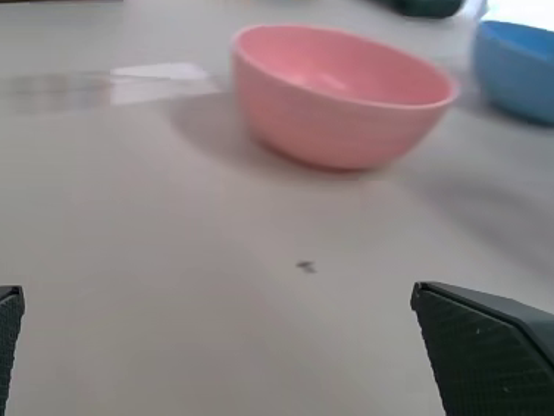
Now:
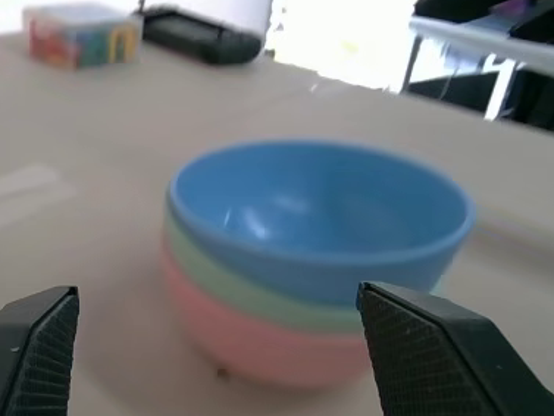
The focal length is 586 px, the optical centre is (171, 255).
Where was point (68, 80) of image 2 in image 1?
[245, 2]
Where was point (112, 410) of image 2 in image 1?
[188, 262]
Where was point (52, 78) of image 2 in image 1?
out of view
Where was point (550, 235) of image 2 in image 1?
out of view
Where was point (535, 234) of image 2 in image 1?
out of view
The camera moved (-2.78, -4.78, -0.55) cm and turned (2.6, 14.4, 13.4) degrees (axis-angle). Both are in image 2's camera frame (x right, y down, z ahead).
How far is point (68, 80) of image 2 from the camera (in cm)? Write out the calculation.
Match in image 1: (245, 2)
Lens distortion: small
Corrected for the turn = (245, 2) rotated by (-2.6, -14.4, -13.4) degrees = (41, 37)
Shift in y = 37 − 80 = -43 px
Pixels from centre = 37 − 255 = -218 px
Depth = (focal length × move down − pixels from centre × move ahead) ÷ shift = (586 × (-4.78) − (-218) × (-0.55)) ÷ (-43) = (-2801.08 − 119.9) ÷ (-43) = -2920.98 ÷ (-43) = 67.9 cm
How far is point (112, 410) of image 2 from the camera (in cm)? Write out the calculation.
Match in image 1: (188, 262)
Lens distortion: small
Corrected for the turn = (188, 262) rotated by (-2.6, -14.4, -13.4) degrees = (44, 302)
Shift in y = 302 − 410 = -108 px
Pixels from centre = 302 − 255 = 47 px
Depth = (focal length × move down − pixels from centre × move ahead) ÷ shift = (586 × (-4.78) − 47 × (-0.55)) ÷ (-108) = (-2801.08 − (-25.85)) ÷ (-108) = -2775.23 ÷ (-108) = 25.7 cm
